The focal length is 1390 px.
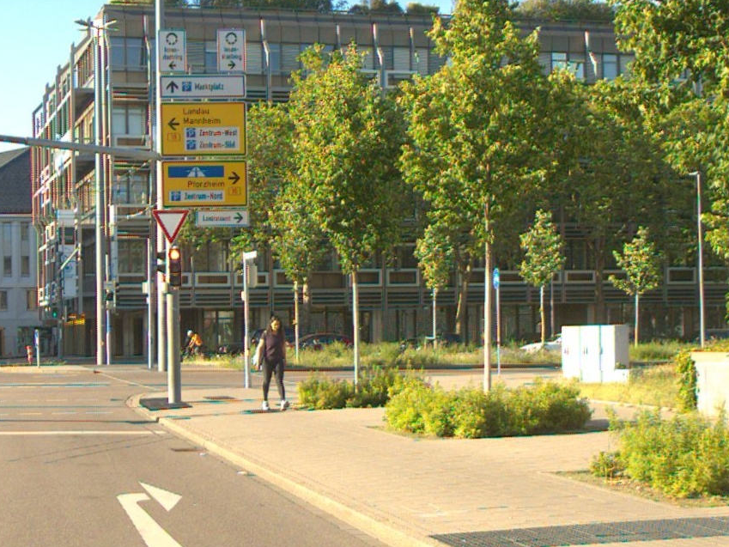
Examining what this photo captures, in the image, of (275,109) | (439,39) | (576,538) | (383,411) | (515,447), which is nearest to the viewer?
(576,538)

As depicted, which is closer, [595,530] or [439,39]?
[595,530]

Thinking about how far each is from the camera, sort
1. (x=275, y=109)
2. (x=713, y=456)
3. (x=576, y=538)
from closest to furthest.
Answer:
(x=576, y=538) → (x=713, y=456) → (x=275, y=109)

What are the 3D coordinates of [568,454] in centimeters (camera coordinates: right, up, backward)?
(229, -195, -1592)

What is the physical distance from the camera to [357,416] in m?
23.4

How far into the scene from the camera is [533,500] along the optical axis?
1215 cm

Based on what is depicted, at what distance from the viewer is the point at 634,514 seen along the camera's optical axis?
433 inches

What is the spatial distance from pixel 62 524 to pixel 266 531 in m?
1.73

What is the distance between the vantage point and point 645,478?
13260mm

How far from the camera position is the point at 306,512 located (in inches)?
492

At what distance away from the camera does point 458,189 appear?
20.6 meters

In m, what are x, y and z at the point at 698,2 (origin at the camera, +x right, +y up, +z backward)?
(3.03, 2.35, -13.21)

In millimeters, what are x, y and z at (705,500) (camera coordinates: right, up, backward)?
(2905, -1854, -12191)

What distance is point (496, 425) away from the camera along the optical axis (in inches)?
746

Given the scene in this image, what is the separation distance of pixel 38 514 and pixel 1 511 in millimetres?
377

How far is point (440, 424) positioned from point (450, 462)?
358 cm

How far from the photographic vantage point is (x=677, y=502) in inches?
467

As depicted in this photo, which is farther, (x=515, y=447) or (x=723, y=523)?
(x=515, y=447)

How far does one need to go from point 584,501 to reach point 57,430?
40.4ft

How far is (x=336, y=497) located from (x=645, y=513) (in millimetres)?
2964

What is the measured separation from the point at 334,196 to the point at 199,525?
15456 millimetres

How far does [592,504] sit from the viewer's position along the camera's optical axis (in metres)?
11.8
